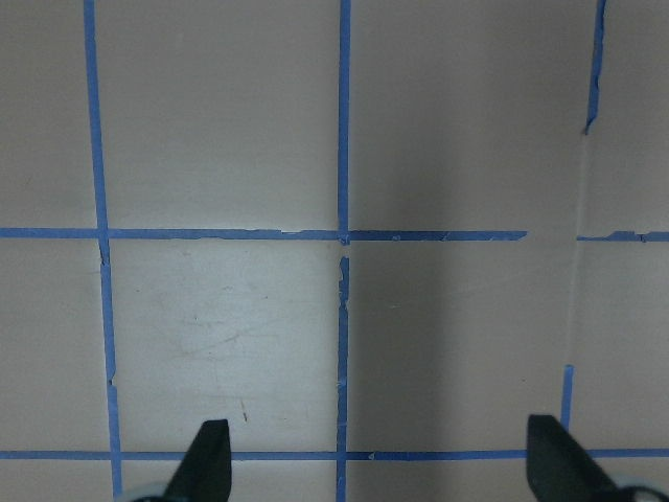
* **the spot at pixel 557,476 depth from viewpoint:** 0.125 metres
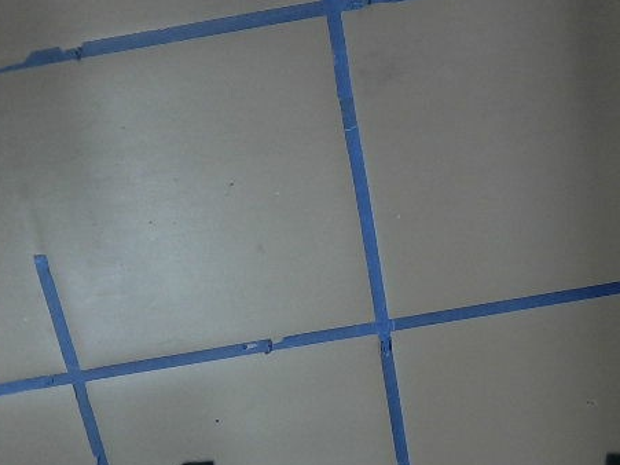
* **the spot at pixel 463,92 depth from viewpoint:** 0.450 metres
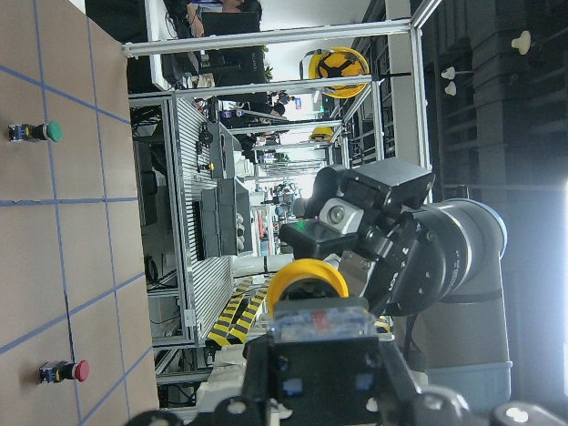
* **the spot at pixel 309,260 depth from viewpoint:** 0.178 metres
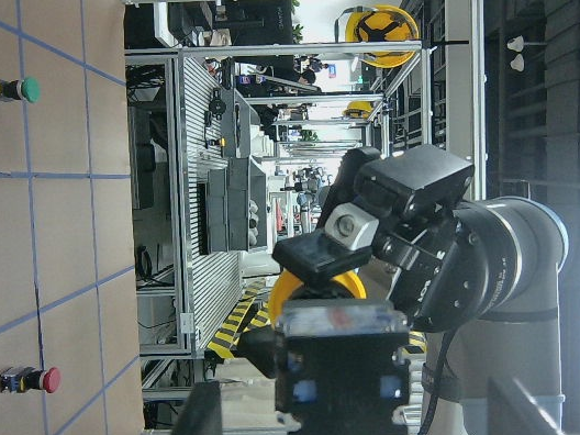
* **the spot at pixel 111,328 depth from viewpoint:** 1.223 metres
